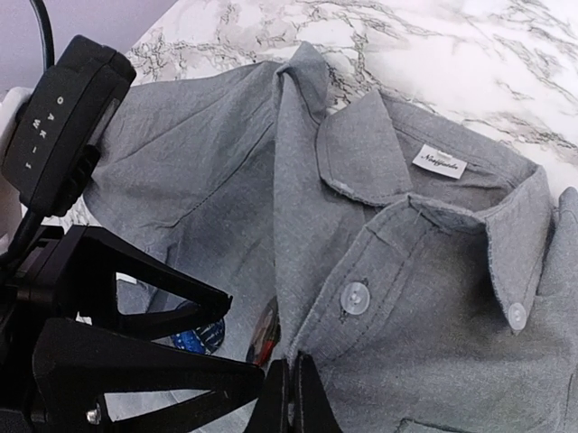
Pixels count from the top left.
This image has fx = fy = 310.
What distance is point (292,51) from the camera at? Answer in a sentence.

I'd say 26.0 centimetres.

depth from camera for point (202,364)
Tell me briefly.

Maybe 9.0 centimetres.

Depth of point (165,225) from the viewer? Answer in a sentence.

Its depth is about 24.5 centimetres.

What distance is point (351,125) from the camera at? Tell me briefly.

Somewhere near 19.8 centimetres.

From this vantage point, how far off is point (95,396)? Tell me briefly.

Depth: 6.3 centimetres.

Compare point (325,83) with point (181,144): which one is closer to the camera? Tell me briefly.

Point (325,83), it seems.

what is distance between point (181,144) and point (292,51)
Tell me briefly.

Roughly 13.3 centimetres in a straight line.

